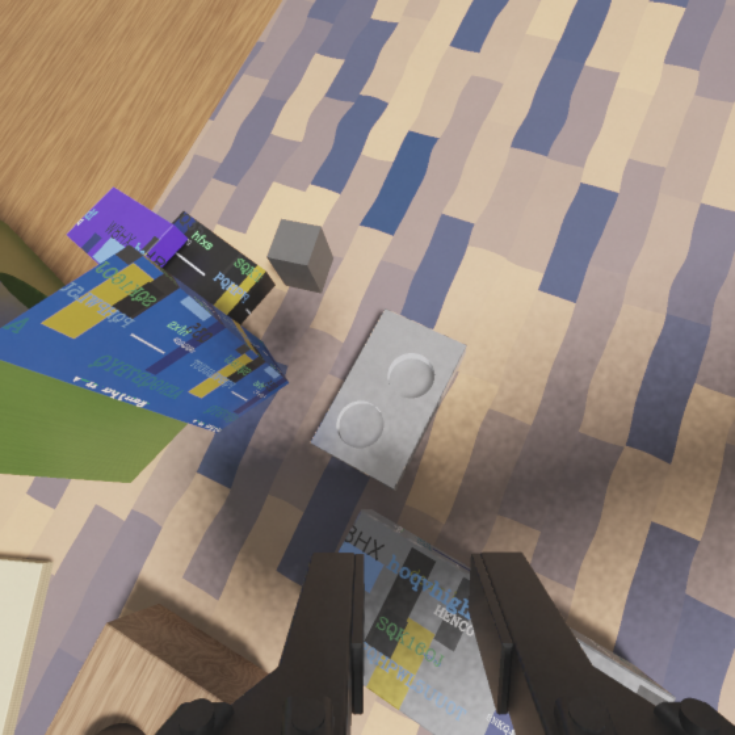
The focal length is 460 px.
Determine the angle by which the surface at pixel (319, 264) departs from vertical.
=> 0 degrees
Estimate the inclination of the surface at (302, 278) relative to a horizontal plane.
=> 90 degrees
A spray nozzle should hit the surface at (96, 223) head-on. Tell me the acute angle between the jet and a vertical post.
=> 18 degrees
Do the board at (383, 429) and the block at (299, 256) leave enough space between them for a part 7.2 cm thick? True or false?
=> False
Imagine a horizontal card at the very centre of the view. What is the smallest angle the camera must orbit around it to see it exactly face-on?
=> 18 degrees
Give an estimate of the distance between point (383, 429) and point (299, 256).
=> 10.2 cm
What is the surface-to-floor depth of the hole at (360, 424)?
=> 0.6 cm
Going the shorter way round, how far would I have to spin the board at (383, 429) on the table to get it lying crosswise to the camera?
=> 61 degrees
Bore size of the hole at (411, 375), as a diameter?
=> 2.4 cm
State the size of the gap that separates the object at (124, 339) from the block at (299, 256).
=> 3.8 cm
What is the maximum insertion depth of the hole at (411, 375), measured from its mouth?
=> 1.0 cm
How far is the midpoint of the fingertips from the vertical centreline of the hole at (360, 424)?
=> 6.3 cm
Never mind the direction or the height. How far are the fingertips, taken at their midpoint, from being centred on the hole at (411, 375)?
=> 8.1 cm
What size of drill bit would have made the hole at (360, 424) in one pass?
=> 2.4 cm
